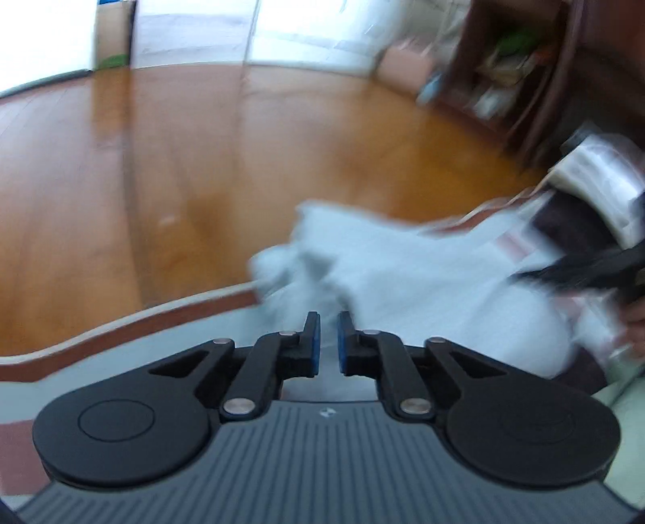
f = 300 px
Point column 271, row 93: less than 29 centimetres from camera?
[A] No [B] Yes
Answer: [A] No
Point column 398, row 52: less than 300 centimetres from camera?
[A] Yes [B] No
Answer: [A] Yes
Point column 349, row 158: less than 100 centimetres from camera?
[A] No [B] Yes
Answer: [B] Yes
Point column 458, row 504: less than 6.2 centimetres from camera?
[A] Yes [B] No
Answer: [A] Yes
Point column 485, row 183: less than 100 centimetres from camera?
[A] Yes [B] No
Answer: [A] Yes
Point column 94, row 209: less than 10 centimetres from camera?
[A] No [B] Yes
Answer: [A] No
